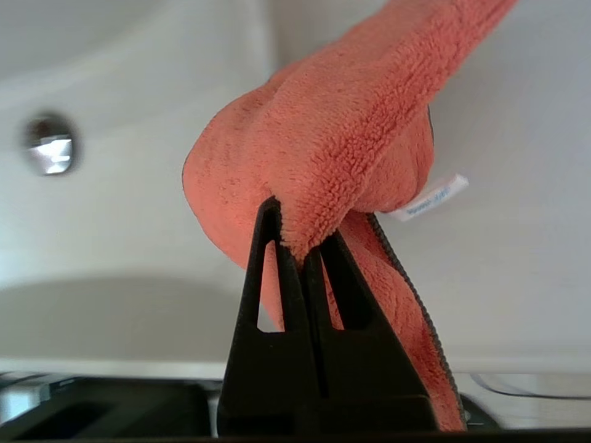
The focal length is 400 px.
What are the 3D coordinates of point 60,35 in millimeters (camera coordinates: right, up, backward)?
(-206, 163, -331)

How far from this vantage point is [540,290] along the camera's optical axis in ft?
0.907

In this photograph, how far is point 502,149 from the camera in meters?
0.255

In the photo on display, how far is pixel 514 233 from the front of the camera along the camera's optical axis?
0.882 feet

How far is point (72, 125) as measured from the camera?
1.302 ft

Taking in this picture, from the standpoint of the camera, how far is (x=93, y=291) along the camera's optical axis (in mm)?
427

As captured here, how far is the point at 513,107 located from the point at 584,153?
0.158 ft

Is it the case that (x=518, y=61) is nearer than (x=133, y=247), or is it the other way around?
(x=518, y=61)

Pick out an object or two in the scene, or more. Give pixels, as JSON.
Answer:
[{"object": "towel", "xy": [337, 123]}]

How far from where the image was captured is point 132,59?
0.328 m

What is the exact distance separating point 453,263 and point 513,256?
37mm

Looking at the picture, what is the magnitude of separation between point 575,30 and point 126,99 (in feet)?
1.104

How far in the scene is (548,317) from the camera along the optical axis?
28.0cm

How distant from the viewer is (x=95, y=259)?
1.423 feet

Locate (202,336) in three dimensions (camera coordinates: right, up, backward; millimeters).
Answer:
(-84, -104, -353)

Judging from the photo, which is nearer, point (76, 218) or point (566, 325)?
point (566, 325)

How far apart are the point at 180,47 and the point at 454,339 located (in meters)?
0.302
